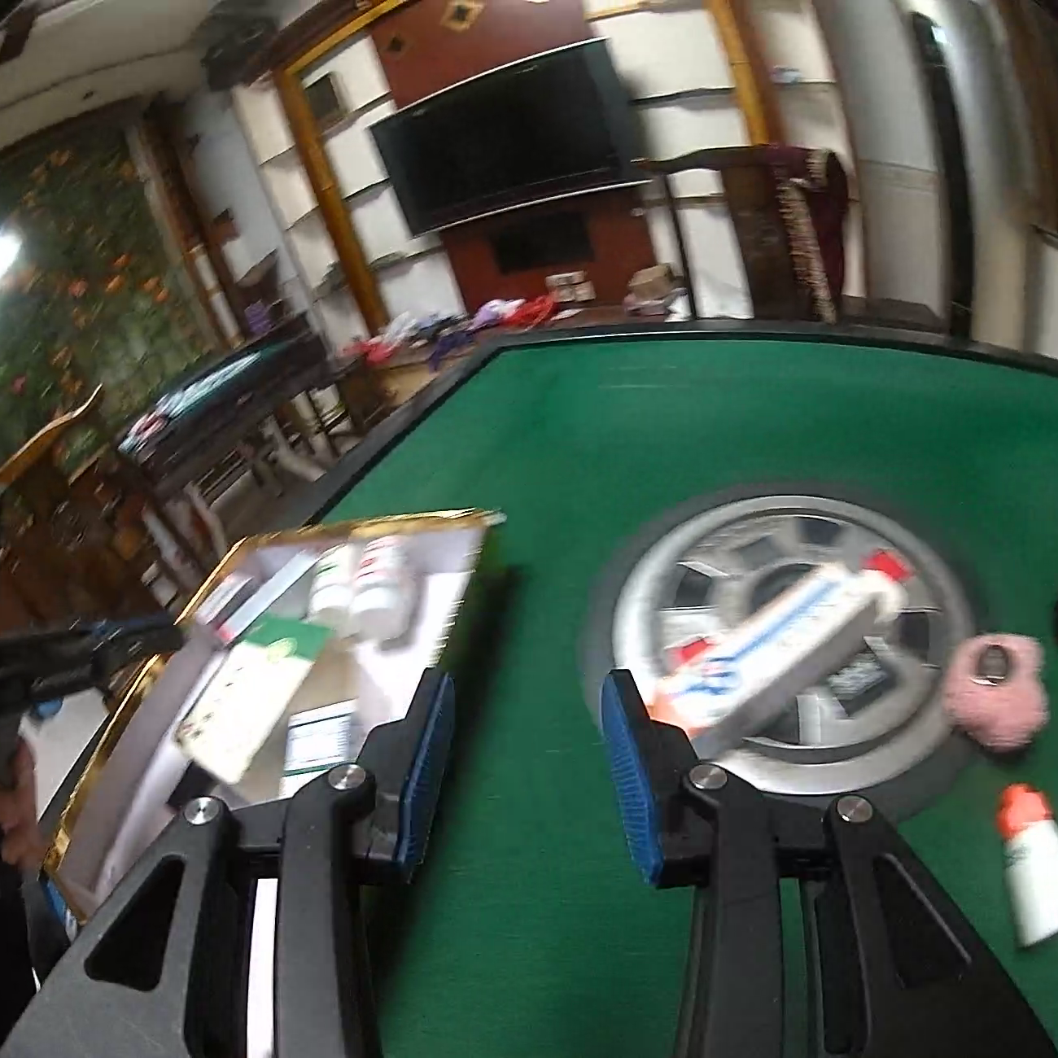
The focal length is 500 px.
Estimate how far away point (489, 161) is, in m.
1.722
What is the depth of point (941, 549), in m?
0.218
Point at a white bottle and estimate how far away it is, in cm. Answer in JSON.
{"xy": [381, 611], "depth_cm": 27.3}
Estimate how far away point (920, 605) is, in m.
0.199
